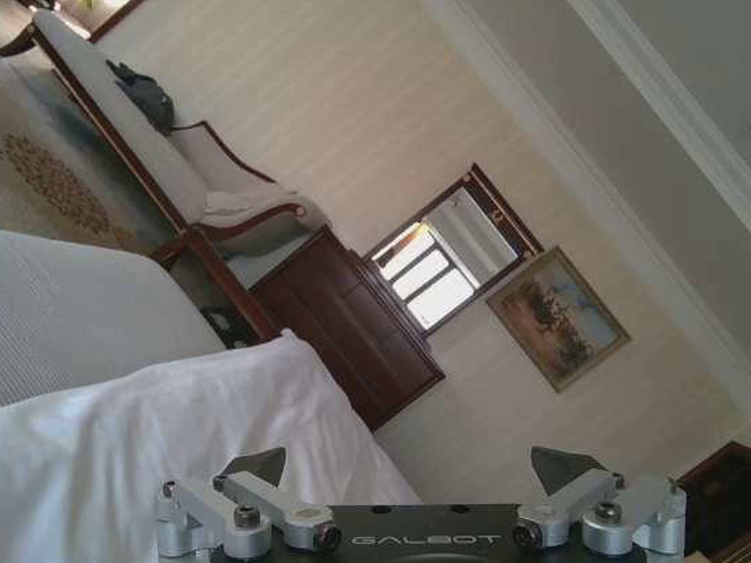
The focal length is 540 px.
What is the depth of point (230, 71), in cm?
371.6
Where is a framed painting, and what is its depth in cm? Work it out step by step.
Pixel: (559, 321)
Edge pixels: (521, 273), (594, 365)
Apparent span = √((594 − 521)² + (365 − 273)²) = 117 px
Physical span ≈ 80.5 cm
Depth = focal length × physical span / apparent span = 540 × 80.5 / 117 = 371.5 cm
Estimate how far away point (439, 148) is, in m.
3.67
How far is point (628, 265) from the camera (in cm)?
363.8
